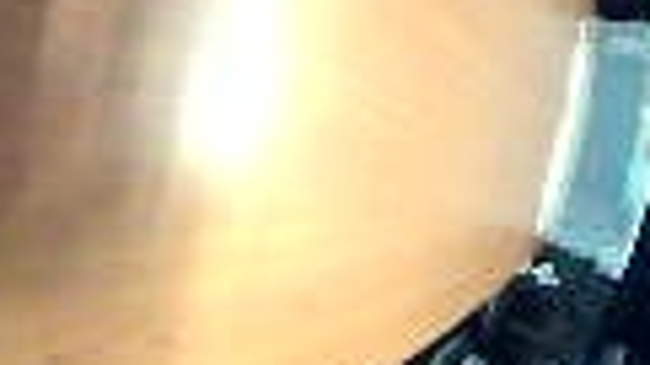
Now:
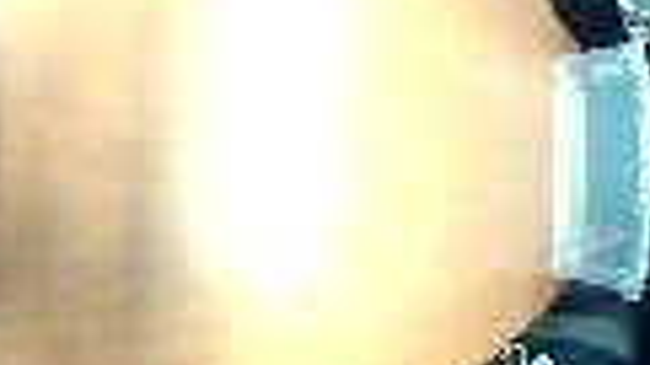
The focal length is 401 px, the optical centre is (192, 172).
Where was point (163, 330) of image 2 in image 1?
[164, 272]
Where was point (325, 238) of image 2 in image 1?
[361, 168]
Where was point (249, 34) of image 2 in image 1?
out of view
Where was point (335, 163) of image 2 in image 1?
[388, 79]
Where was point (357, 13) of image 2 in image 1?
out of view
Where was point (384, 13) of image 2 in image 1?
out of view
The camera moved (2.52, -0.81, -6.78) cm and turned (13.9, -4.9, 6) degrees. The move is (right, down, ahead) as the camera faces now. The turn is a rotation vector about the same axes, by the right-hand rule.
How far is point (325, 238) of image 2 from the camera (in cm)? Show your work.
Same point in image 1: (361, 168)
Lens distortion: too large to triangulate
Estimated depth ≈ 28.0 cm
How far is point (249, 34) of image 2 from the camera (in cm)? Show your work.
Same point in image 1: out of view, so can't triangulate
Estimated depth ≈ 24.4 cm
